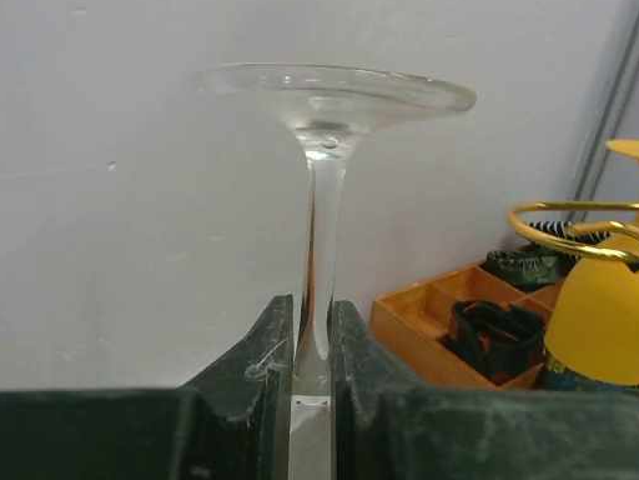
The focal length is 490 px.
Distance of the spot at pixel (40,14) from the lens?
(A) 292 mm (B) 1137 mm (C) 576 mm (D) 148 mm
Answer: (A)
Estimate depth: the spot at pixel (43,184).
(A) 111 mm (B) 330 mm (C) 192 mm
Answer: (B)
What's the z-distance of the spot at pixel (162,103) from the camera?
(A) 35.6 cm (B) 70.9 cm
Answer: (A)
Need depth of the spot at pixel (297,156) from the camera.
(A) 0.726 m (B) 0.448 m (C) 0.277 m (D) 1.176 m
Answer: (B)
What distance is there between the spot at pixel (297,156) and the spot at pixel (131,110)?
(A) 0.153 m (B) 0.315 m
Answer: (A)
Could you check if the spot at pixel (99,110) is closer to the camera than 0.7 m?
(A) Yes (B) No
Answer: (A)
